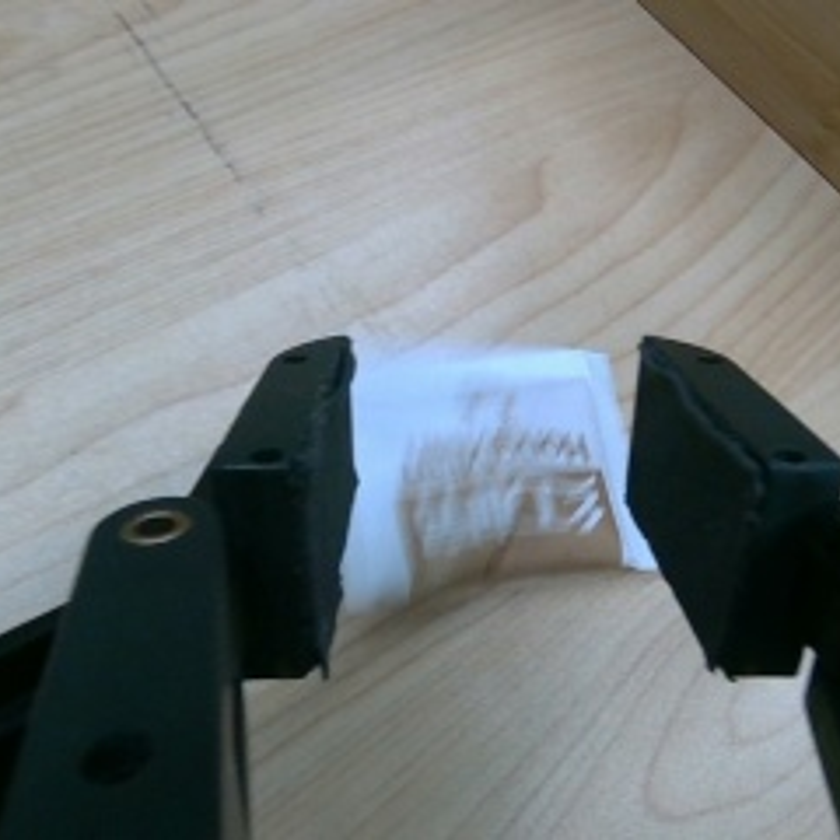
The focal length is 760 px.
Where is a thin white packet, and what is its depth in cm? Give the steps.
Position in the image: (488, 428)
Edges: (463, 350), (498, 575)
Size in pixels = √((498 − 463)² + (575 − 350)²) = 228 px
Physical size ≈ 4.9 cm
Depth = focal length × physical size ÷ size in pixels = 760 × 4.9 ÷ 228 = 16.3 cm
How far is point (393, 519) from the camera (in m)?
0.149
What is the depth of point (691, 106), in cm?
21.3
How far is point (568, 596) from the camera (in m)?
0.148
